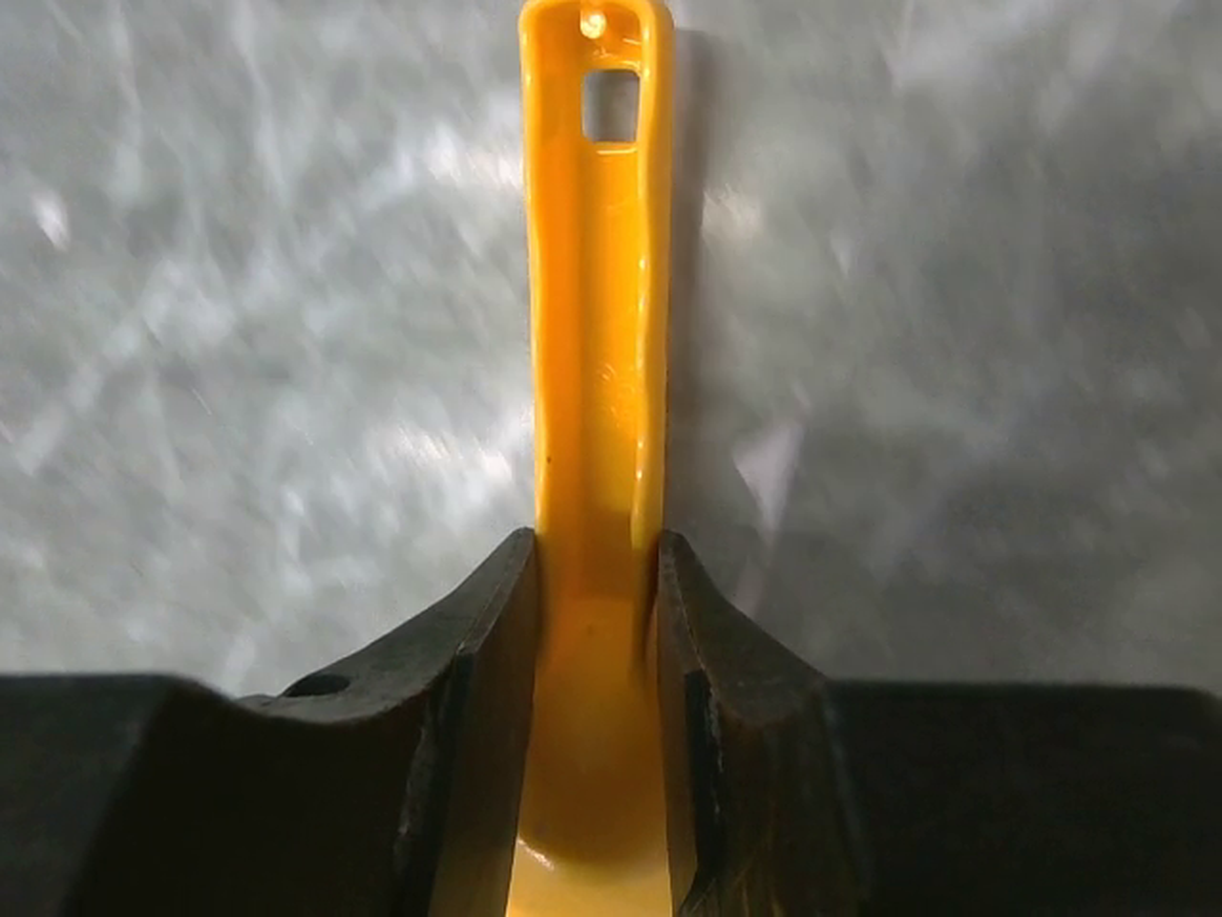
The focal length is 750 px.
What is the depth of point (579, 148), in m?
0.13
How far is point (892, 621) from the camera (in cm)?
14.9
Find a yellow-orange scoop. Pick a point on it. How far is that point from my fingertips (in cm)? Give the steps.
Where the fingertips would meet: pixel (597, 548), depth ≈ 14.9 cm
Yellow-orange scoop: pixel (592, 830), depth ≈ 13.4 cm
Ahead = object depth - fingertip depth = 13.4 - 14.9 = -1.5 cm
Right of the fingertips ≈ 0.0 cm
Down from the fingertips ≈ 4.9 cm
Straight-line distance = √(ahead² + right² + down²) = √((-1.5)² + 0.0² + 4.9²) = 5.1 cm
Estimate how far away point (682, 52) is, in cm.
13.2
